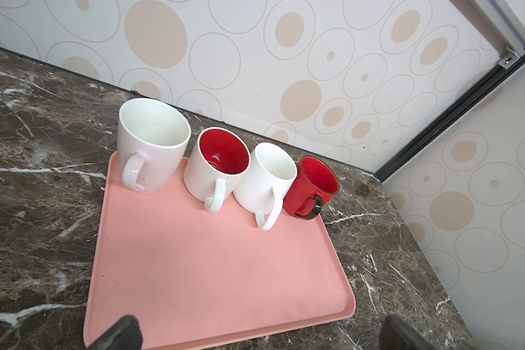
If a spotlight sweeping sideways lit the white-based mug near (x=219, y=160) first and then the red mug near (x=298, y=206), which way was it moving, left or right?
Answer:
right
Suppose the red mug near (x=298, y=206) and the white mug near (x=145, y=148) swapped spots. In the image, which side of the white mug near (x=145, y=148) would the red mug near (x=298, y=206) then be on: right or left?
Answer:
left
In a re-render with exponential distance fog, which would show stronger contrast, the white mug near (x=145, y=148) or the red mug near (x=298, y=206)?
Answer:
the white mug
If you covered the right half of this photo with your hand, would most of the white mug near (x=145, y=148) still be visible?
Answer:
yes
